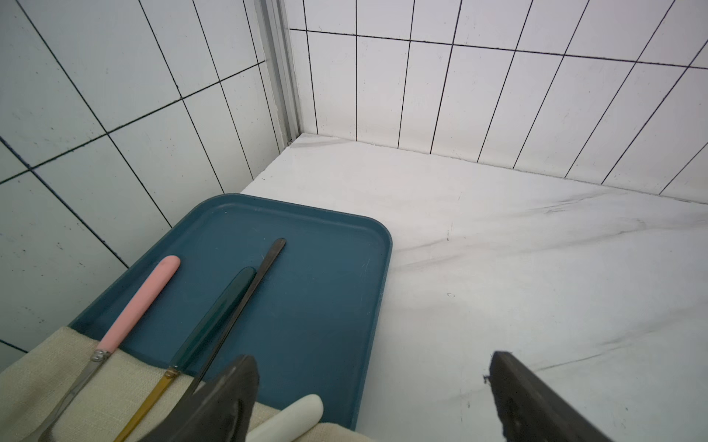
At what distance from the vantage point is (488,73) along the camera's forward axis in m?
0.359

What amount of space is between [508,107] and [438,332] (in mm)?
340

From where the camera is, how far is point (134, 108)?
263mm

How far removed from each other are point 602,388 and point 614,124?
1.152ft

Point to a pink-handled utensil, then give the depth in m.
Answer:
(145, 302), 0.209 m

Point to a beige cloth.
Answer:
(45, 382)

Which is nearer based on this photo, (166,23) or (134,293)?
(134,293)

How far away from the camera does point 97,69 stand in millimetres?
231

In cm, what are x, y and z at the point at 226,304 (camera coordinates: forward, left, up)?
(21.0, 11.5, -6.6)

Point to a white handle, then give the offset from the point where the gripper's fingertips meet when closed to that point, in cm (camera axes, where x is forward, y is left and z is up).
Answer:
(295, 417), offset (6.6, 4.4, -6.9)

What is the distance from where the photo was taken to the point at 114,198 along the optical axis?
0.848 ft

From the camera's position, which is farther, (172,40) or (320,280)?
(172,40)

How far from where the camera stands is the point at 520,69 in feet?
1.140

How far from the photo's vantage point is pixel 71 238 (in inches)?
8.90

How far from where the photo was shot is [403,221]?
0.297m

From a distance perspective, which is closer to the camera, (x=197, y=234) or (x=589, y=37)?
(x=197, y=234)

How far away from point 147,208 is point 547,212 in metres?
0.489

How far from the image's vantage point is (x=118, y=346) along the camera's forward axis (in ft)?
0.620

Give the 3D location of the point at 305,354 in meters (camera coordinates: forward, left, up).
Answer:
(0.190, 0.044, -0.096)

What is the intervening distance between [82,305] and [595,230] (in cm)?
55.2
